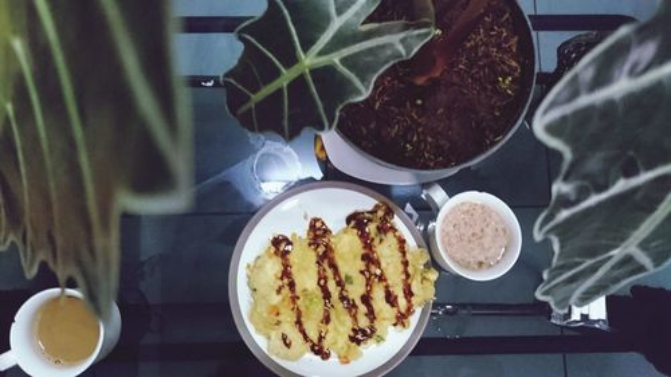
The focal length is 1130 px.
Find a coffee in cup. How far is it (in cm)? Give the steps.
Location: (473, 234)
Edges: (423, 192), (511, 266)
Span in the image = sqrt((511 - 423)**2 + (266 - 192)**2) = 115 px
Real span ~ 11.6 cm
Distance from the camera = focal length * real span / span in the image = 1130 * 11.6 / 115 = 114.0 cm
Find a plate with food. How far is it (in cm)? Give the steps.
Location: (330, 282)
Edges: (231, 279), (432, 285)
Span in the image = sqrt((432 - 231)**2 + (285 - 279)**2) = 201 px
Real span ~ 20.7 cm
Distance from the camera = focal length * real span / span in the image = 1130 * 20.7 / 201 = 116.4 cm
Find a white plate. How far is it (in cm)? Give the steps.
Location: (298, 220)
Edges: (285, 193), (354, 373)
Span in the image = sqrt((354 - 285)**2 + (373 - 193)**2) = 193 px
Real span ~ 19.8 cm
Distance from the camera = focal length * real span / span in the image = 1130 * 19.8 / 193 = 115.9 cm
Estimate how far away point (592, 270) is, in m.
0.730
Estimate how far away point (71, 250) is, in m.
0.649
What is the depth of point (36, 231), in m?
0.663
